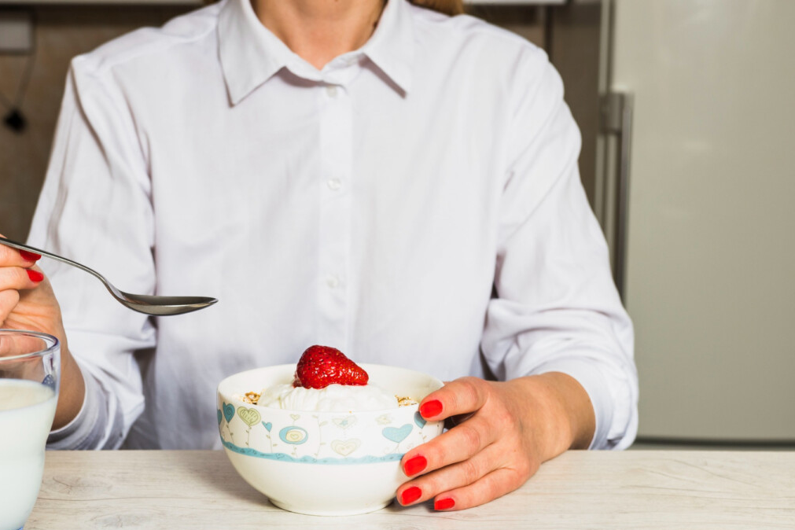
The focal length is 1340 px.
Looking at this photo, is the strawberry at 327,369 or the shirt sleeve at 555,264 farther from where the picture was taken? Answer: My answer is the shirt sleeve.
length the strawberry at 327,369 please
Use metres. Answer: close to 0.042 m
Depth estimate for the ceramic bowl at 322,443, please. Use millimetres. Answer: Looks like 734 mm.
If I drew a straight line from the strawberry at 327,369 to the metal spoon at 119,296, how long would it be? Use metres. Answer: Roughly 0.144 m.
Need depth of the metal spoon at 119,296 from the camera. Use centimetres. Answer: 82.6 cm, roughly.
